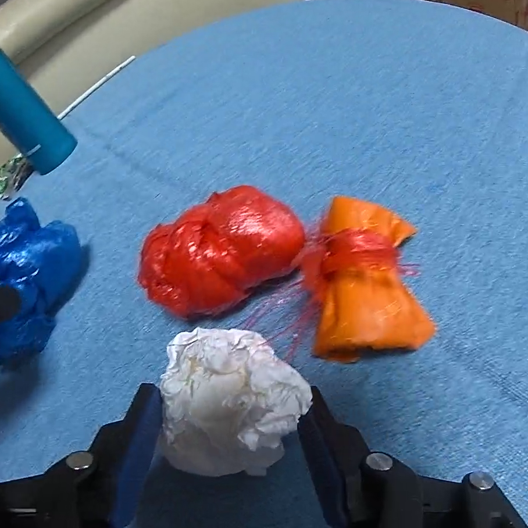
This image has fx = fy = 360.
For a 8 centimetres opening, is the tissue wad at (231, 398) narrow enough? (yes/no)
yes
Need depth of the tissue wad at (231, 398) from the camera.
approximately 4.0 inches
